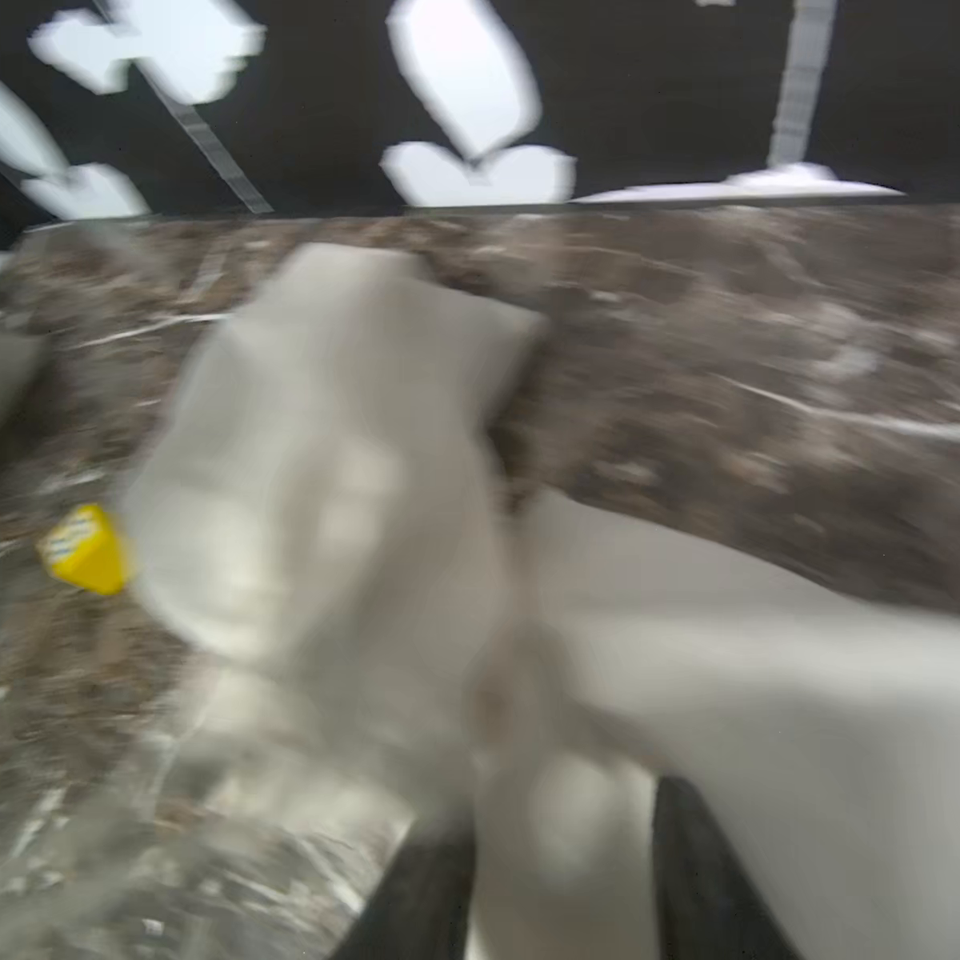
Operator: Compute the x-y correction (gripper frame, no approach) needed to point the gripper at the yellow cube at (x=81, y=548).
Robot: The gripper should go 9.6 in left and 2.3 in down.
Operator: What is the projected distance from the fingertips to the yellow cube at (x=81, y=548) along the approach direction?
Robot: Still 6.6 in.
